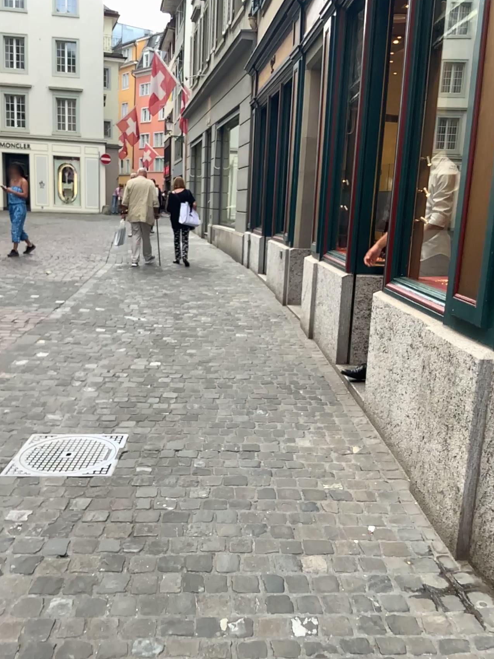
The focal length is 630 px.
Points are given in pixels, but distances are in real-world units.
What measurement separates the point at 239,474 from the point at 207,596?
924 millimetres

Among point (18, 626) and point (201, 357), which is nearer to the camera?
point (18, 626)

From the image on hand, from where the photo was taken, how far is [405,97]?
3.36m

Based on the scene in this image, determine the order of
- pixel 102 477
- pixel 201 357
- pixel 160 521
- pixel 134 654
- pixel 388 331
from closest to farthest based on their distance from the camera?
pixel 134 654 → pixel 160 521 → pixel 102 477 → pixel 388 331 → pixel 201 357

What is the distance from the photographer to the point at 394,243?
3516mm

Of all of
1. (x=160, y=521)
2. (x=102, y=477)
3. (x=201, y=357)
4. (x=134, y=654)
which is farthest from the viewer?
(x=201, y=357)

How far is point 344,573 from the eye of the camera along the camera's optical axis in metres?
2.21

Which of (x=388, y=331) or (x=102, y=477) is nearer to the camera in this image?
(x=102, y=477)

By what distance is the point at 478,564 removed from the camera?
219cm

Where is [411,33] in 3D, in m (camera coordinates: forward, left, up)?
(3.27, -0.87, 1.56)

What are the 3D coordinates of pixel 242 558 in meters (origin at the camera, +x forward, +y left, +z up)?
(2.28, 0.02, -0.83)

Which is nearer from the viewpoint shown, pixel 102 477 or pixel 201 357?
pixel 102 477

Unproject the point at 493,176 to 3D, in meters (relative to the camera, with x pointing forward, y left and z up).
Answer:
(2.21, -0.87, 0.54)

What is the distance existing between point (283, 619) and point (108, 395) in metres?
2.34

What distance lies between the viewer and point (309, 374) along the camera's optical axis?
15.1 ft

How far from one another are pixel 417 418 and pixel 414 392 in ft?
0.41

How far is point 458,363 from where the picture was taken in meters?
2.30

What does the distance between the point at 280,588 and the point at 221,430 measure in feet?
4.72

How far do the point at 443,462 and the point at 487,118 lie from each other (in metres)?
1.29

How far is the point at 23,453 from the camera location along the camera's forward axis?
3.08 metres

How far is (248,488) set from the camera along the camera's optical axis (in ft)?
9.22

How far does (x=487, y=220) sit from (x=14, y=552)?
208 centimetres

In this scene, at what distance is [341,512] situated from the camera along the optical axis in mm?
2633
